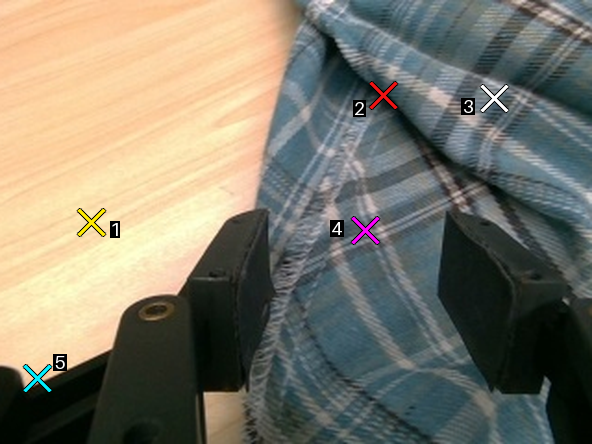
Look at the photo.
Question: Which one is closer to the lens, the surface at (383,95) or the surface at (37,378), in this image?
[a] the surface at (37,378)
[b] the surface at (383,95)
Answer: a

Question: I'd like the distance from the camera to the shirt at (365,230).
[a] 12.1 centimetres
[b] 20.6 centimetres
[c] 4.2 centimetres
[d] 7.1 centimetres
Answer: a

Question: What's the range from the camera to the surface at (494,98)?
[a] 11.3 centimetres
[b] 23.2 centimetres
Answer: a

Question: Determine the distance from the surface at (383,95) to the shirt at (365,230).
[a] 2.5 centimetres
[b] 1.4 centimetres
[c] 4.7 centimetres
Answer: c

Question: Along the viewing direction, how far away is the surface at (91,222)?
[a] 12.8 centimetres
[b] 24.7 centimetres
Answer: a

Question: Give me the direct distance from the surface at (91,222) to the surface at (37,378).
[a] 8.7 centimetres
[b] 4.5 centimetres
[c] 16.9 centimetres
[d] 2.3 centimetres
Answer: b

